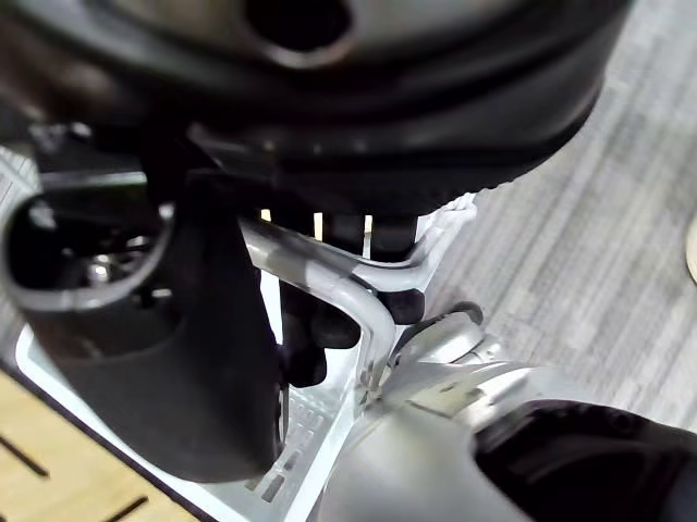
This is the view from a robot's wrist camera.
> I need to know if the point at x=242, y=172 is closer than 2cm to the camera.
no
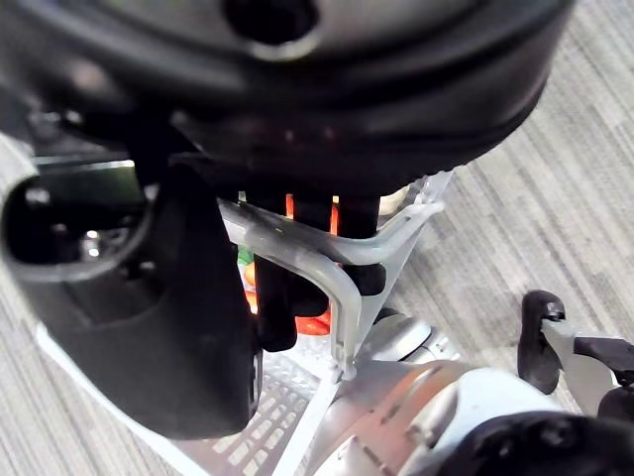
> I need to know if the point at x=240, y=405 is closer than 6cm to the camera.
no
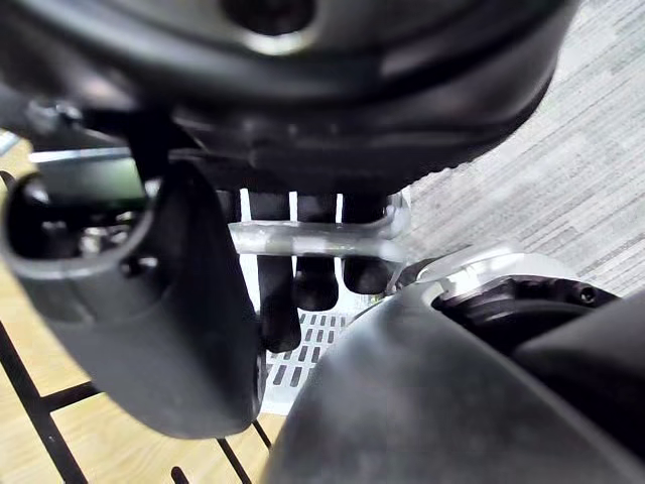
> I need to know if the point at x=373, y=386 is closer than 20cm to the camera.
yes
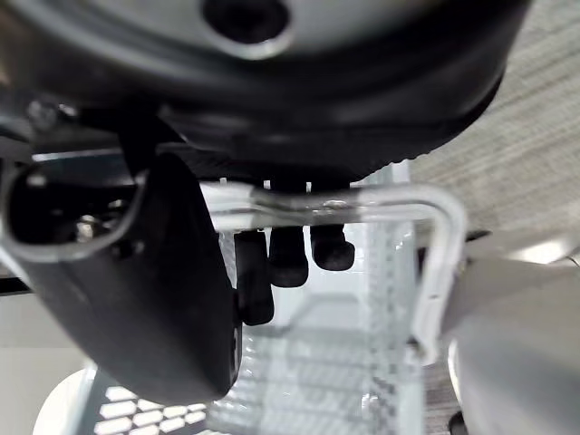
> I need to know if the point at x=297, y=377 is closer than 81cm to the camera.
yes
